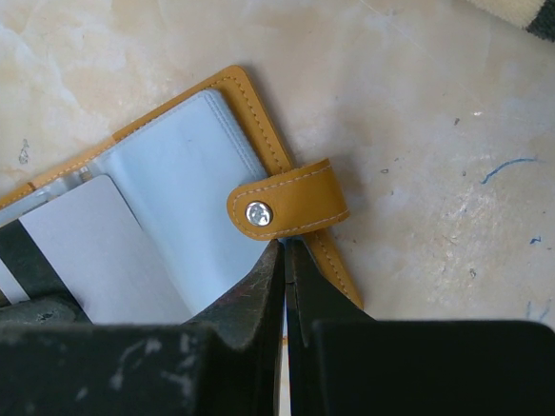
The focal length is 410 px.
finger-to-shiny metal snap gap = 2 centimeters.
distance from fingertips to the card holder at <128, 156> = 7 centimeters.
